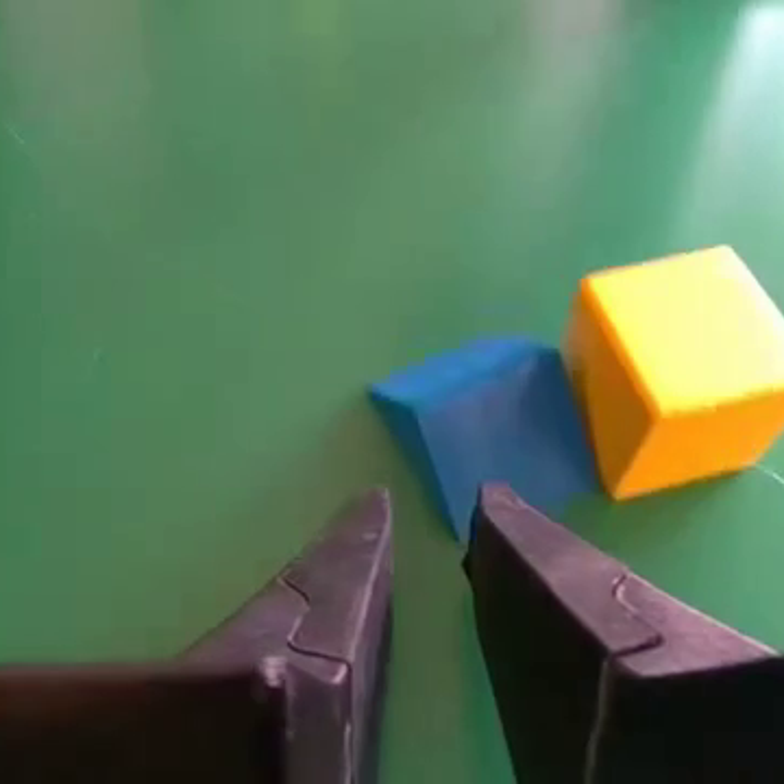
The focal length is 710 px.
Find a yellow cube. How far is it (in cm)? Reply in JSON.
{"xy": [687, 362], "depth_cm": 11.0}
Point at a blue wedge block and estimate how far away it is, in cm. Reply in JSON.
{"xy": [484, 421], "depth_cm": 12.7}
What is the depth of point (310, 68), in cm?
21.2
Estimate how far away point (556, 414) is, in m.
0.13
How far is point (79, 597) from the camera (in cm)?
12.5
